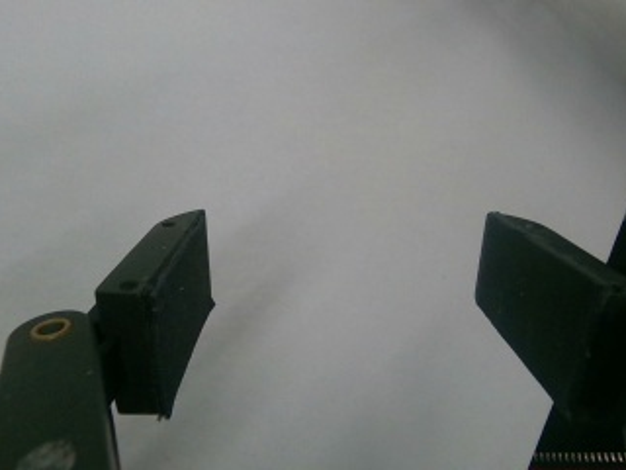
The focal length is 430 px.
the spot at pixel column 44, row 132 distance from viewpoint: 155mm
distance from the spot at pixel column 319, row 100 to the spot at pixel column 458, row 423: 157mm
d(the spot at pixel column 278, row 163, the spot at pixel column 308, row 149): 18mm
